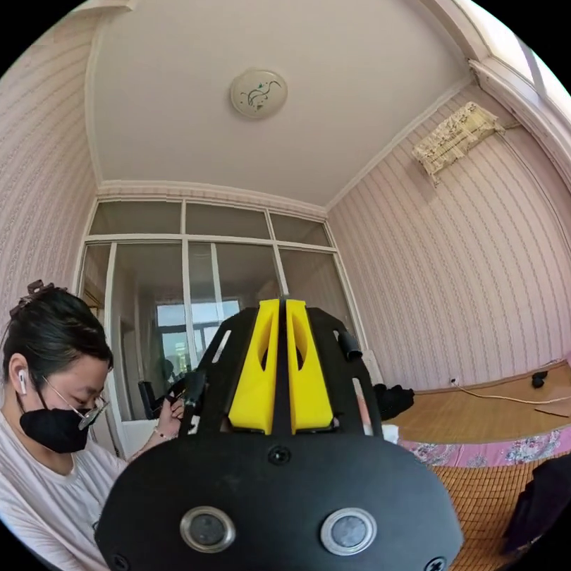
Query: Measure the straight-line distance from the point at column 203, row 156 to the point at column 355, row 202. Measure in meters. Roughly is fine.
Result: 1.8 m
Query: Distance between the point at column 131, row 449 and the point at column 367, row 307 please
Measure in meters. Roughly is fine.
Result: 2.7 m
Query: Need to know if the point at column 369, row 237 is further from the camera than the point at column 426, row 404. Write 1 for yes and 0 for no.
Result: 1
Query: please estimate depth for the point at column 131, row 449
Measure in meters. Roughly is fine.
Result: 0.8 m
Query: Compare the depth of the point at column 386, row 326 and the point at column 203, row 156; which is closer to the camera?
Result: The point at column 203, row 156
Query: Please tell me the depth of the point at column 367, row 307 as seen from the camera. Measure in meters. Roughly is fine.
Result: 2.2 m
Query: Tell me how far it is between the point at column 426, row 404 and the point at column 386, row 326. Measure in meters. Roughly is fine.
Result: 0.9 m
Query: How far away from the viewer does the point at column 355, row 202 sit in meters? Roughly is fine.
Result: 2.3 m
